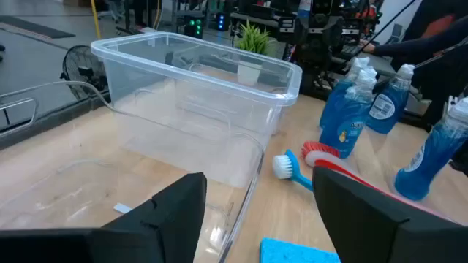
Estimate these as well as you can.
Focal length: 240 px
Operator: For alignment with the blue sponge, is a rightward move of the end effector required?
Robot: Yes.
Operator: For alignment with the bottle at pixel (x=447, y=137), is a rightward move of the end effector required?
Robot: Yes.
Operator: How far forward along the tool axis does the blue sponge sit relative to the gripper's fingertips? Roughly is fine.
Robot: 4 inches.
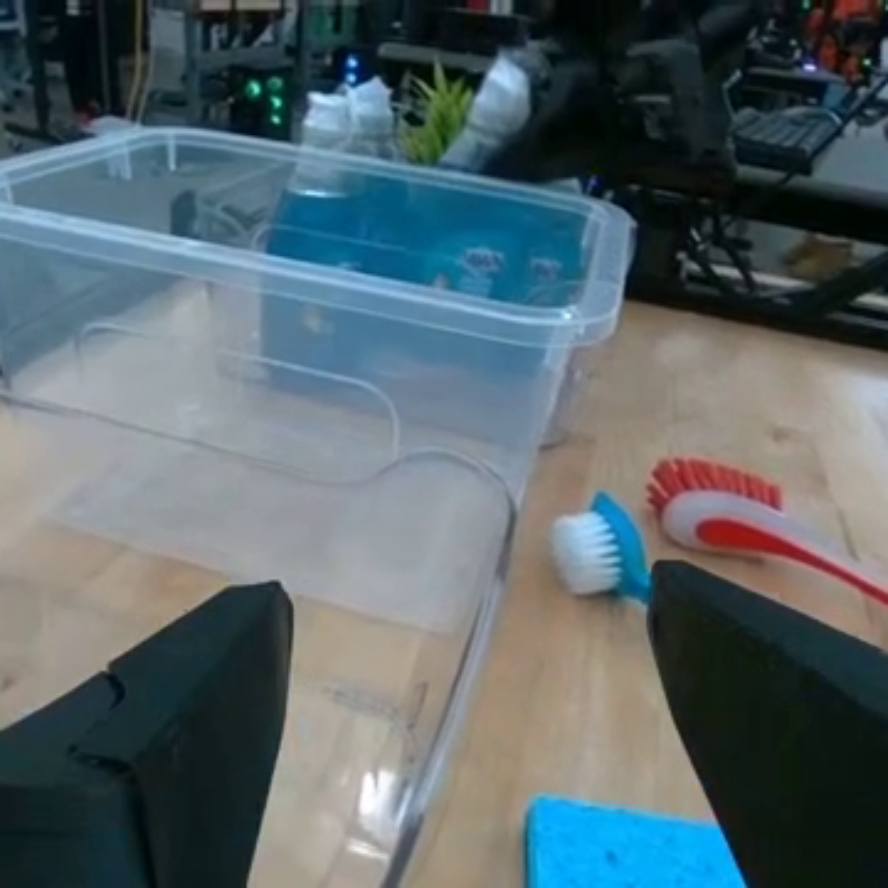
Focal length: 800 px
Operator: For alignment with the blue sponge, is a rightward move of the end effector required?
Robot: Yes.
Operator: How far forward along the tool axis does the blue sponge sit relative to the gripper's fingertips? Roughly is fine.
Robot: 3 inches.
